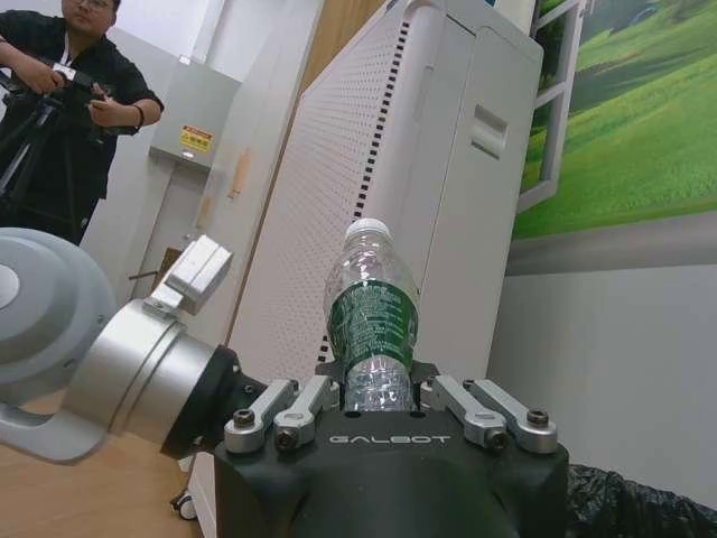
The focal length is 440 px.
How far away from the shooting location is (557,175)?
95.2 centimetres

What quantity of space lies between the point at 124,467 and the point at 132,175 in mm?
2334

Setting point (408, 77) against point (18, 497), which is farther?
point (18, 497)

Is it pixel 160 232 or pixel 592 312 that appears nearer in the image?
pixel 592 312

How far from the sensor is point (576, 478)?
0.899 ft

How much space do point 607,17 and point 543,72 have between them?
0.549 ft

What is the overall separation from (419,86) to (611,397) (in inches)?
23.16

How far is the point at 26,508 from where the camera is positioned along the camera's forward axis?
84.6cm

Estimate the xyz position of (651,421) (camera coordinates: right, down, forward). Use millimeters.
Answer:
(451, 224, 657)

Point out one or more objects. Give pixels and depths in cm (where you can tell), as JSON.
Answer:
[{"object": "bottle", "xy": [370, 323]}, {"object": "appliance", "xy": [426, 191], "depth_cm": 65.8}]

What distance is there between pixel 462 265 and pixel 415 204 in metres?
0.125

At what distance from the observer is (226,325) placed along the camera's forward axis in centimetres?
108.7

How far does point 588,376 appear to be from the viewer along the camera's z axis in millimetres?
762

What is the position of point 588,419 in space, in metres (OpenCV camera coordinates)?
(0.400, 0.247, 0.739)

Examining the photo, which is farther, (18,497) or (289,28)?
(289,28)

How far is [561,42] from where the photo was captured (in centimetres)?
106.0

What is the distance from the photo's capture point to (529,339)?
893 mm

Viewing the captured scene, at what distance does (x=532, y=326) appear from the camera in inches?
35.18
